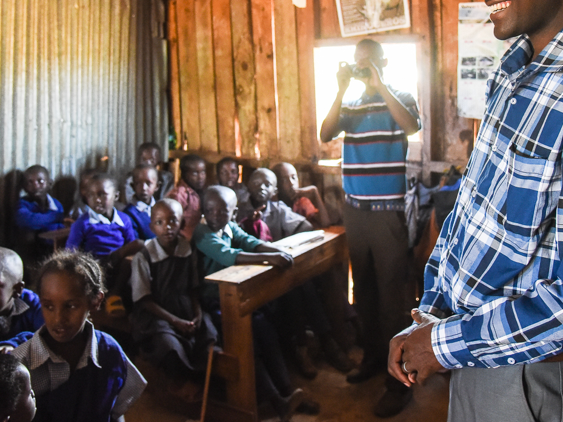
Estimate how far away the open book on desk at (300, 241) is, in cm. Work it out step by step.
Edges: (276, 247), (323, 230)
Real span ~ 35.1 cm
Apparent span = sqrt((323 - 276)**2 + (247 - 230)**2) = 50 px
Focal length ~ 570 px
Distance = focal length * real span / apparent span = 570 * 35.1 / 50 = 400.1 cm
